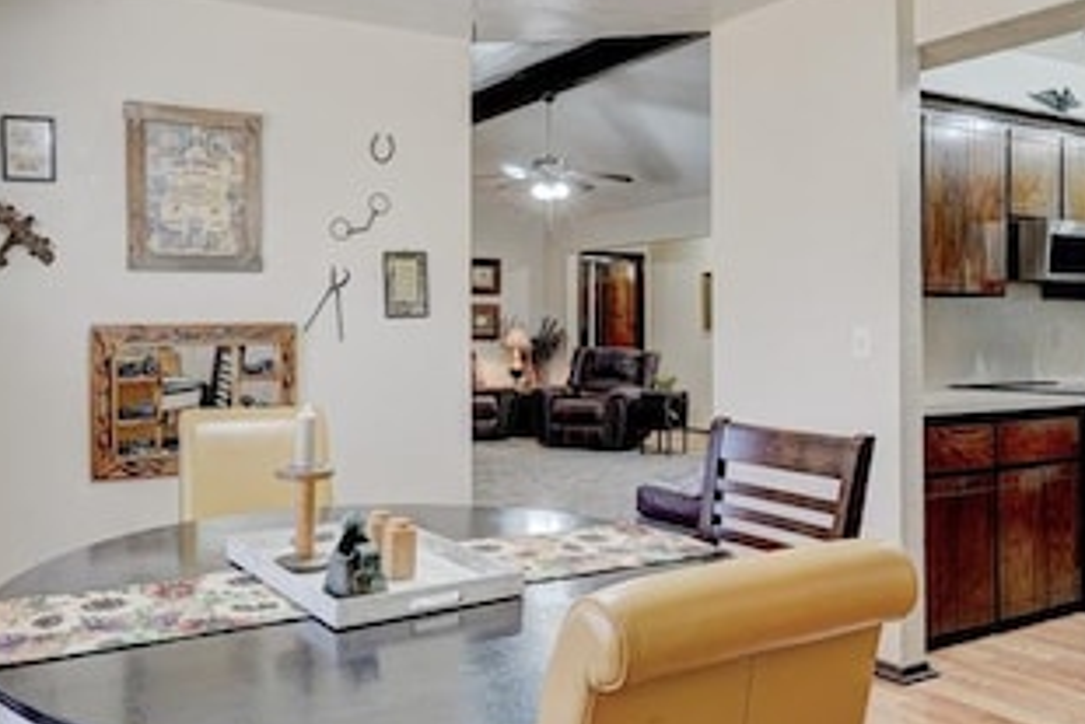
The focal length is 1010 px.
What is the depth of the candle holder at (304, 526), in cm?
178.5
